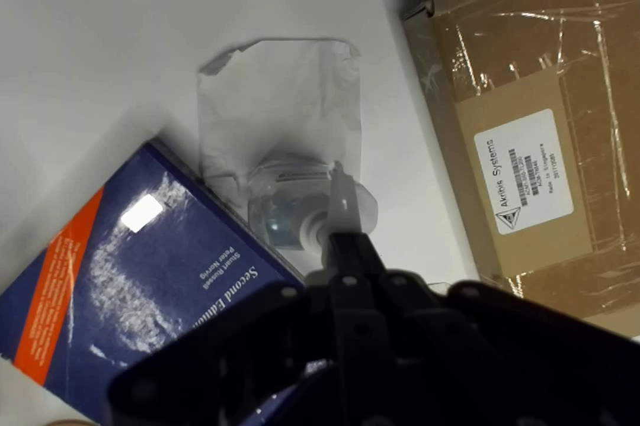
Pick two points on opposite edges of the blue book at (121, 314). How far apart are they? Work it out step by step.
Physical size ~ 17.9 cm
Endpoints: (48, 389), (224, 209)
Size in the image = sqrt((224 - 48)**2 + (389 - 209)**2) = 252 px
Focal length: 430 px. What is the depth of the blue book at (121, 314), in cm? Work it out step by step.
Depth = focal length * physical size / size in the image = 430 * 17.9 / 252 = 30.5 cm
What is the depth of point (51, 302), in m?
0.295
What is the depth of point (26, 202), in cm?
32.1
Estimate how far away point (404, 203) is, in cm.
34.3
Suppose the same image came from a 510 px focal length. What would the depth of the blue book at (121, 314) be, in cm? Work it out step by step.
Depth = focal length * physical size / size in the image = 510 * 17.9 / 252 = 36.2 cm
